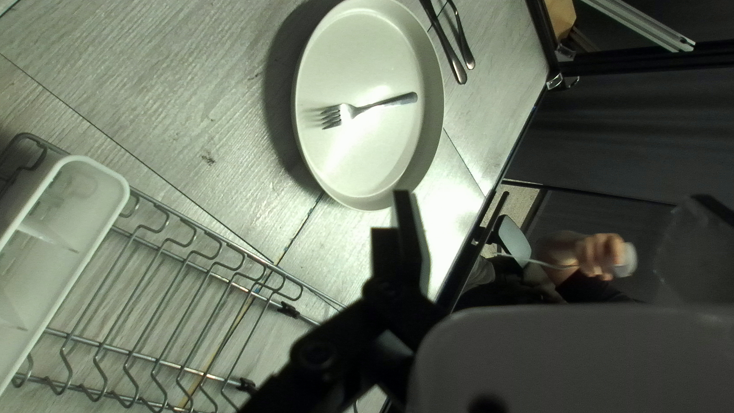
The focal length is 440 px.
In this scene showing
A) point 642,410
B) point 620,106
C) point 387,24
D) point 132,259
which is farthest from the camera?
point 620,106

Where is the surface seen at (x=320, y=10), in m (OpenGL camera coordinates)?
(-0.051, 0.216, -0.488)

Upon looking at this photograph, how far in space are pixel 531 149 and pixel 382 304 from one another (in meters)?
1.613

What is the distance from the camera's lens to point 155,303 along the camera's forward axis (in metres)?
0.402

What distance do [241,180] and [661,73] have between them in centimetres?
78.4

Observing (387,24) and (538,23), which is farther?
(538,23)

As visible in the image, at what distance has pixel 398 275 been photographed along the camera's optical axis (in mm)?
110

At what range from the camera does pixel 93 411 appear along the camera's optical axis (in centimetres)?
37.7

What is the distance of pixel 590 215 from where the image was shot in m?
2.152

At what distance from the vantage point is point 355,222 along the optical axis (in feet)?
1.874

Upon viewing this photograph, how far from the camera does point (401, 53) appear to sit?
0.578 metres

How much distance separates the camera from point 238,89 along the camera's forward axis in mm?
432

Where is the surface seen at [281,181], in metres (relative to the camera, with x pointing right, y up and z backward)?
(-0.093, 0.028, -0.483)

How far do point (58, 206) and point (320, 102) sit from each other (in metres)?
0.279

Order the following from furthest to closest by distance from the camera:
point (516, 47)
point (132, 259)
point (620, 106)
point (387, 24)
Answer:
point (620, 106) → point (516, 47) → point (387, 24) → point (132, 259)

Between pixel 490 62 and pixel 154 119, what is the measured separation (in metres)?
0.551

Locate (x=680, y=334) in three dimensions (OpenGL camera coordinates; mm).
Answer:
(54, -22, -76)

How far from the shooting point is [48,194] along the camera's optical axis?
321 millimetres

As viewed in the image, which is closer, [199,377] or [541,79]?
[199,377]

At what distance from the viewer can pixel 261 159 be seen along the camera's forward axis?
46.1 centimetres

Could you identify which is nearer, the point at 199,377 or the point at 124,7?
the point at 124,7

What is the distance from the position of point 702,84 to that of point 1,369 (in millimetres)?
1523

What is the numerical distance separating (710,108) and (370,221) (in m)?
1.154
